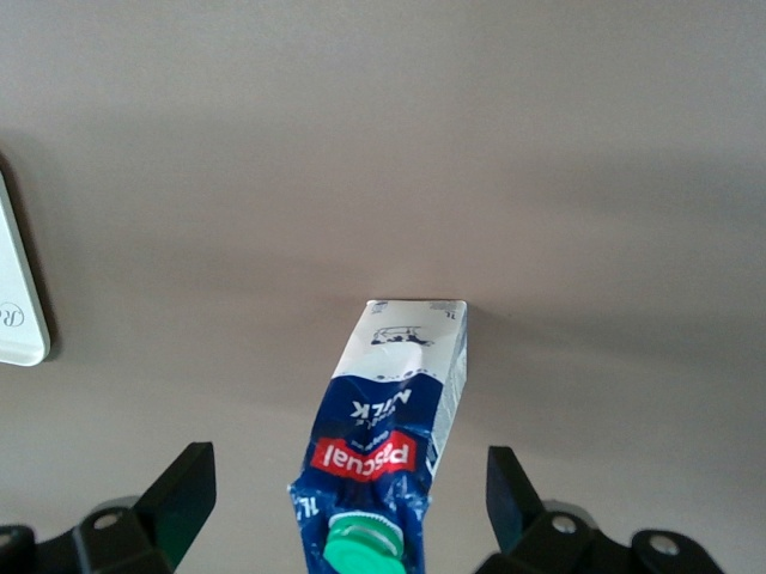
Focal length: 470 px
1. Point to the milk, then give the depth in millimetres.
389,419, 217 mm
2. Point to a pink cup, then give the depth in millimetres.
I don't see a pink cup.
